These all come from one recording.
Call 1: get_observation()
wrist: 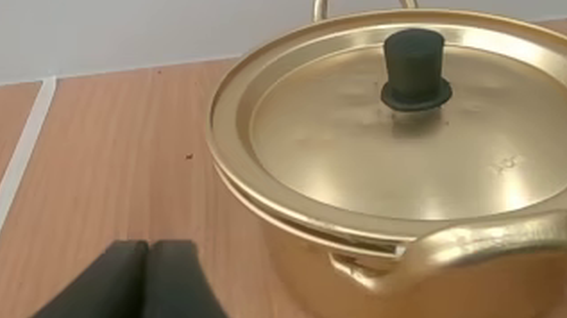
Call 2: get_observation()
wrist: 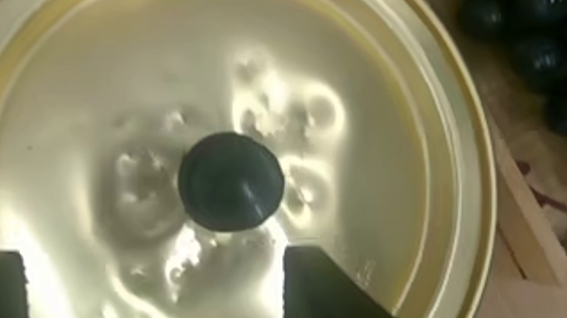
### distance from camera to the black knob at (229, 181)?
17.5 cm

